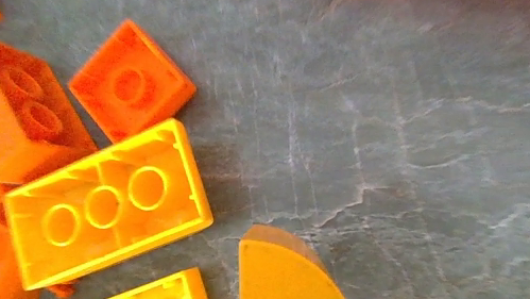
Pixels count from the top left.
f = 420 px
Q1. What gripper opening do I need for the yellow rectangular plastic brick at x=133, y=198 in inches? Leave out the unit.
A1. 1.3

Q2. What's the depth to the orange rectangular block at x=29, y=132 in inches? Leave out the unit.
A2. 5.0

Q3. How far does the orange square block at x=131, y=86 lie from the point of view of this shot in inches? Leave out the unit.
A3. 5.5

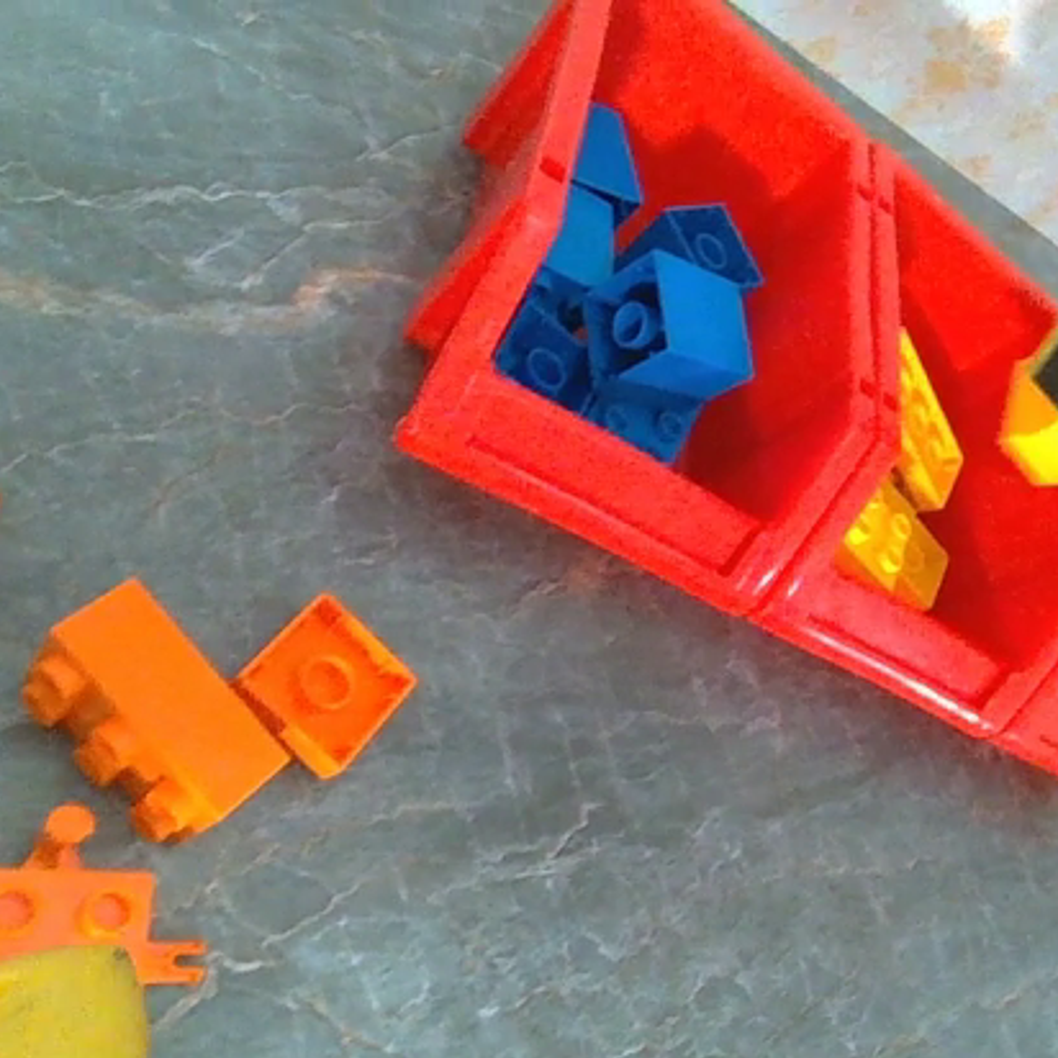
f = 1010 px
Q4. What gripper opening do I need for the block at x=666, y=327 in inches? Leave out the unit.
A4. 1.8

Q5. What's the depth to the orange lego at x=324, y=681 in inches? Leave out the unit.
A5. 9.4

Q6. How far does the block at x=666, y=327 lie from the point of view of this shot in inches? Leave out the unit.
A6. 11.0

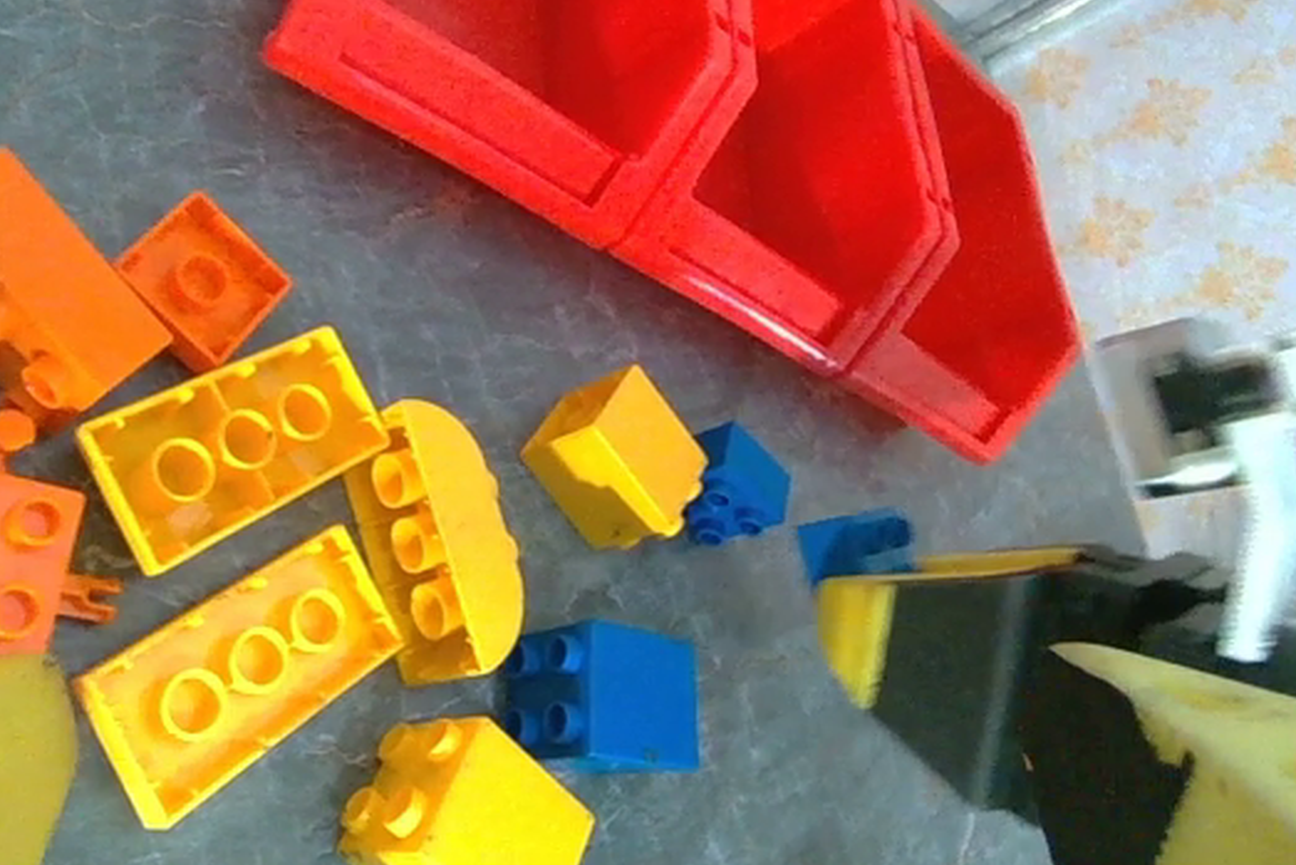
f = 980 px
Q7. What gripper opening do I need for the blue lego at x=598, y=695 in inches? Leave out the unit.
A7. 1.3

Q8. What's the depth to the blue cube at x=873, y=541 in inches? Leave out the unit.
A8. 11.4

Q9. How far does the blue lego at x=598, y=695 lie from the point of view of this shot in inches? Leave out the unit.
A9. 9.2

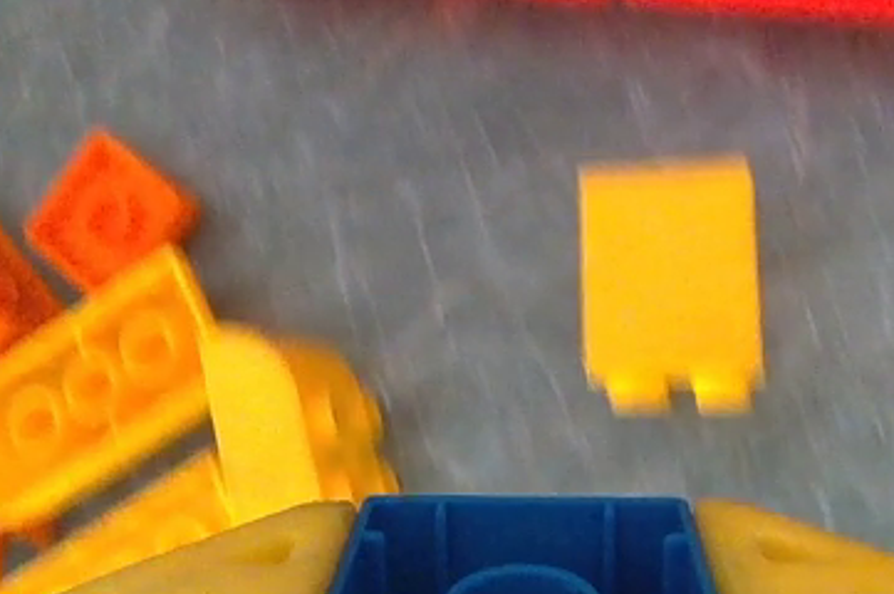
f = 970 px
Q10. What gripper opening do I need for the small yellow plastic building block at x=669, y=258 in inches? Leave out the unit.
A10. 1.3

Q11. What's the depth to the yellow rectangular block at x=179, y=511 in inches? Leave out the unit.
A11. 8.4

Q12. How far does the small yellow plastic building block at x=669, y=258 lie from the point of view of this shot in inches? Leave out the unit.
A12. 7.0

